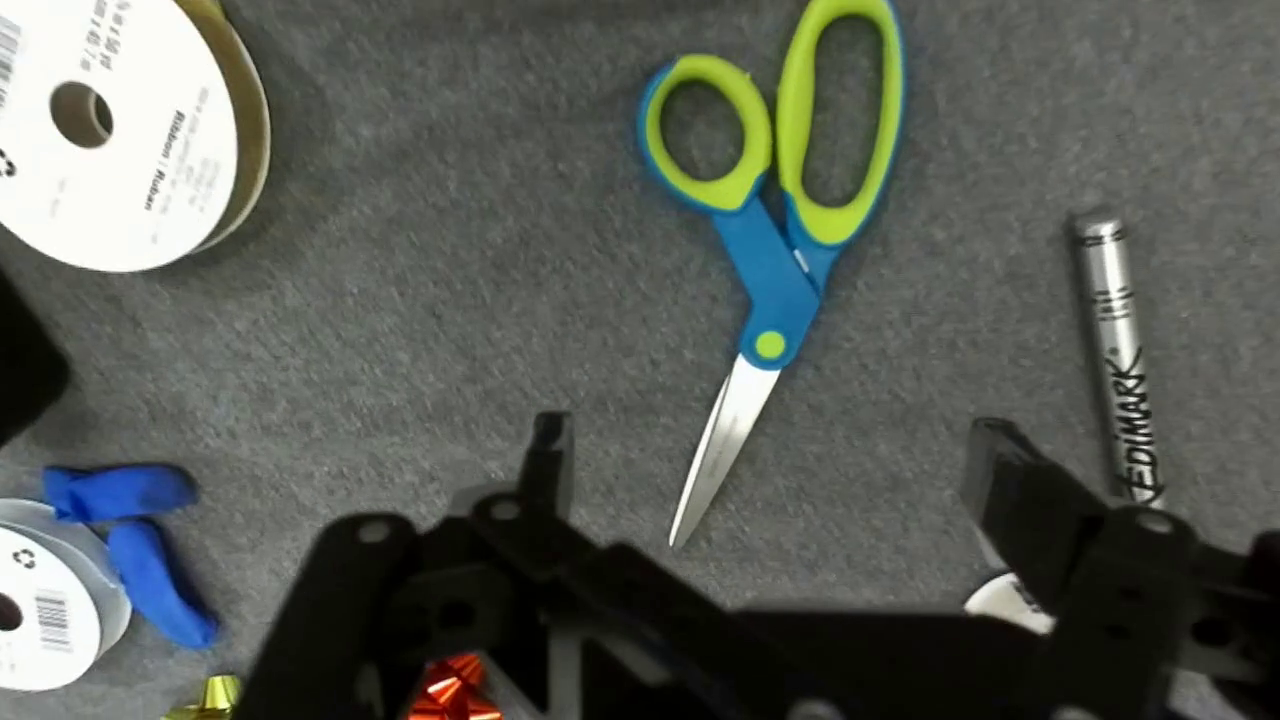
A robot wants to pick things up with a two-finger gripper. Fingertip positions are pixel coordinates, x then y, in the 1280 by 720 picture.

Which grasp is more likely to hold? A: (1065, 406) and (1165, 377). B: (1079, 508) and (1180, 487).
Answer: A

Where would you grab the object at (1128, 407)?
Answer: [[1057, 373], [1165, 345]]

